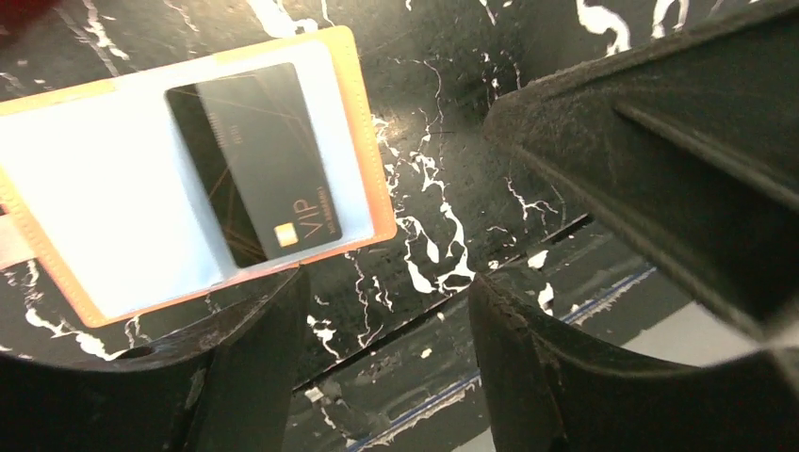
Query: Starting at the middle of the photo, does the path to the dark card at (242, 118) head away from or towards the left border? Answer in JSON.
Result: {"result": "towards"}
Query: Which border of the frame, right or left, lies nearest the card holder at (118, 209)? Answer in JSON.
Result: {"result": "left"}
